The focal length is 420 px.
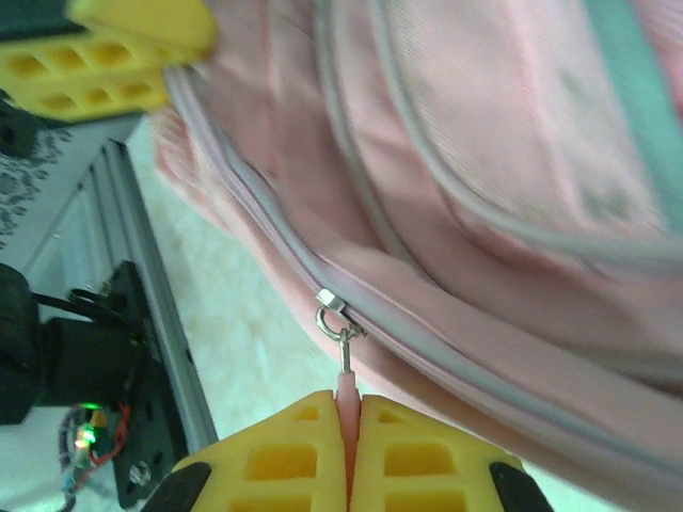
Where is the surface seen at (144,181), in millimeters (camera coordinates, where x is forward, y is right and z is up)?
(421, -199, 79)

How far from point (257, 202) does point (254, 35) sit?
7.0 centimetres

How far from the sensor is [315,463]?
0.066 meters

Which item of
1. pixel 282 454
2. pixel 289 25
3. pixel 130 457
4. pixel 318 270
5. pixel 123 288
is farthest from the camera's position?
pixel 123 288

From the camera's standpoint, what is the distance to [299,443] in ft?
0.231

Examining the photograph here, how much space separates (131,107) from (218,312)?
0.573 feet

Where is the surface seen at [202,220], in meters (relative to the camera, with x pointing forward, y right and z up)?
(0.339, -0.113, 0.033)

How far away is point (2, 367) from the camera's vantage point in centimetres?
23.6

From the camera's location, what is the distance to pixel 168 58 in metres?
0.126

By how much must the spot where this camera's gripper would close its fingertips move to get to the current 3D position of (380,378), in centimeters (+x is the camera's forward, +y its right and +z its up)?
(1.5, 0.9, 0.5)

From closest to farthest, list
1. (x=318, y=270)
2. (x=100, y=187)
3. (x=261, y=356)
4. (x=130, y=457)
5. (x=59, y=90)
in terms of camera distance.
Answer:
1. (x=318, y=270)
2. (x=59, y=90)
3. (x=261, y=356)
4. (x=130, y=457)
5. (x=100, y=187)

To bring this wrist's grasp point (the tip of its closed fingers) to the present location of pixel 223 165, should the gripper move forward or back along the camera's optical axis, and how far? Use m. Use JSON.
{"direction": "forward", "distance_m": 0.024}

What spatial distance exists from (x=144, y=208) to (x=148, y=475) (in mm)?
244

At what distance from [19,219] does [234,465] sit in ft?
2.026

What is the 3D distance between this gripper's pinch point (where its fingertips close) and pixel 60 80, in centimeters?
12.5

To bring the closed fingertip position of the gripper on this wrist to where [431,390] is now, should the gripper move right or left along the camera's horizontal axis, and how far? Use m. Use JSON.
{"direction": "right", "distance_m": 0.022}

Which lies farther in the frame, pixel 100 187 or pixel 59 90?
pixel 100 187

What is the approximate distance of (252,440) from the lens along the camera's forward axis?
7.1 centimetres

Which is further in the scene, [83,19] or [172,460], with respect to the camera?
[172,460]

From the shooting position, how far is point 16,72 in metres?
0.117

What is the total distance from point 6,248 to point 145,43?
579mm

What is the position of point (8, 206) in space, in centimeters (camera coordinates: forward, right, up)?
(51.4, -41.3, 6.7)

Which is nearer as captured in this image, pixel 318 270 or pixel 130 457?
pixel 318 270

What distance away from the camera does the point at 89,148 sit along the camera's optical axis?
0.516 meters

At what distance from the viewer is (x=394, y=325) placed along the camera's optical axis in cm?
9.7

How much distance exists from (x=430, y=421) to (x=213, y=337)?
237mm

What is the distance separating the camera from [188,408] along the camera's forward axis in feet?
0.937
